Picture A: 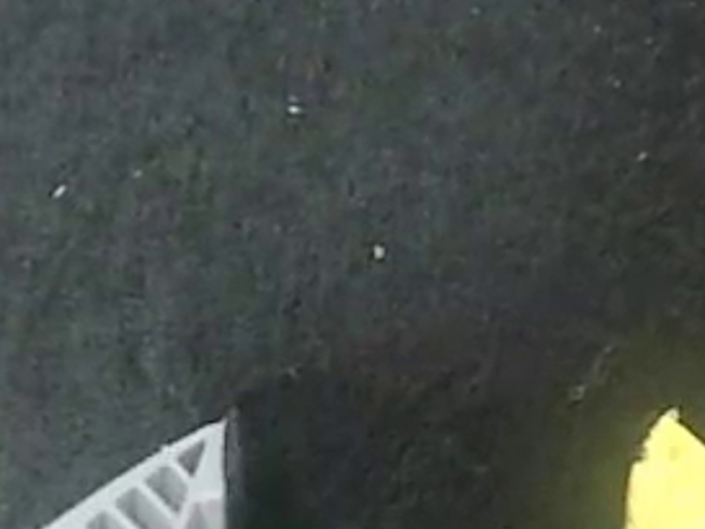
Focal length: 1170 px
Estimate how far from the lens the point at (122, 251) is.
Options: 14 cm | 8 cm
14 cm
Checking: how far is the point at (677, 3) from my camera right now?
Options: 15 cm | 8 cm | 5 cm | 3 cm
15 cm
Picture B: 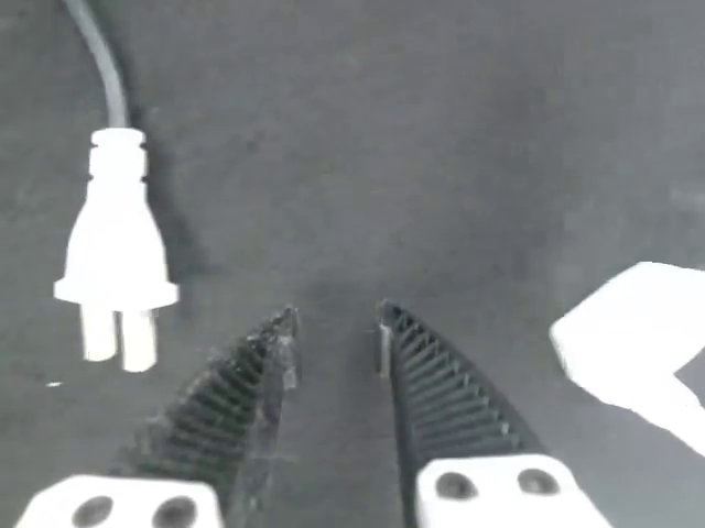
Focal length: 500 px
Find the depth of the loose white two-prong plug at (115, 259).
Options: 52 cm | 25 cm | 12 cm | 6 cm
12 cm
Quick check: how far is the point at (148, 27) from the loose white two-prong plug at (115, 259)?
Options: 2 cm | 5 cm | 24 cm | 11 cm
5 cm
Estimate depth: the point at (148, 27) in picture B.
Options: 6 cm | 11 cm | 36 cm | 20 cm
11 cm
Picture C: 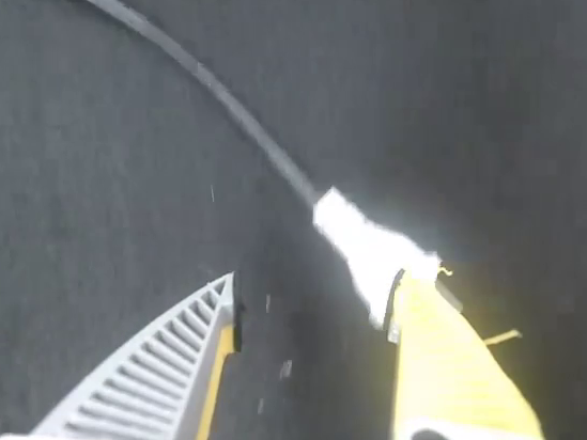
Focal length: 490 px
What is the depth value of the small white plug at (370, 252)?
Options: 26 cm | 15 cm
15 cm
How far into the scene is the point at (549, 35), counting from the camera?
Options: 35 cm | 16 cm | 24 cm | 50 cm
16 cm
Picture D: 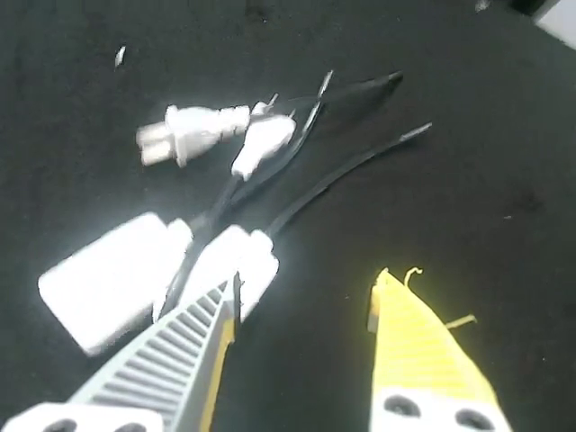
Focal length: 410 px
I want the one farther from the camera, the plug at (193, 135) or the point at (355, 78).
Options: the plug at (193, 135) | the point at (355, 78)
the point at (355, 78)
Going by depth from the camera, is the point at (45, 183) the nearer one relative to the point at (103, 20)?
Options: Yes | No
Yes
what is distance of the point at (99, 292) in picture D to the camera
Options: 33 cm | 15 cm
15 cm
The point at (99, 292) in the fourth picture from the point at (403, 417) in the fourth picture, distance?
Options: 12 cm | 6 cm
12 cm
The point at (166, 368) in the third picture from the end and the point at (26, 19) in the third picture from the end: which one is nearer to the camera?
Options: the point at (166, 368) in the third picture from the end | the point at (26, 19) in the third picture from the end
the point at (26, 19) in the third picture from the end
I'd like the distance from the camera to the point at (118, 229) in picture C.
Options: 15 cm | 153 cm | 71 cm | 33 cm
15 cm
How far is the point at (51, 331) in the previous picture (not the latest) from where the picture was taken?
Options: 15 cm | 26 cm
15 cm
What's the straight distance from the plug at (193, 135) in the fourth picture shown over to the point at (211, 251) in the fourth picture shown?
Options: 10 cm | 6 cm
6 cm
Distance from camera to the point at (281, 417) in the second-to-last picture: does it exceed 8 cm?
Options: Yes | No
Yes
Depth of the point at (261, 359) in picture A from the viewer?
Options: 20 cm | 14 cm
14 cm
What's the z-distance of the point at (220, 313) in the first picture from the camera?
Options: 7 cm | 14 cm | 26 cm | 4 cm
14 cm
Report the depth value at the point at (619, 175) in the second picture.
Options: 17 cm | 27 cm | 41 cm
17 cm
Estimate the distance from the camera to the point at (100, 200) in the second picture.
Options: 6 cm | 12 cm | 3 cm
12 cm
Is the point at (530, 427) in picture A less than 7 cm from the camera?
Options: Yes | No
No
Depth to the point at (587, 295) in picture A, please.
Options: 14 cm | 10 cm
14 cm
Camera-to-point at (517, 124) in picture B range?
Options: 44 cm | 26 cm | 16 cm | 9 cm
16 cm
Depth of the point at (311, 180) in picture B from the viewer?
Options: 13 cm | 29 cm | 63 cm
13 cm
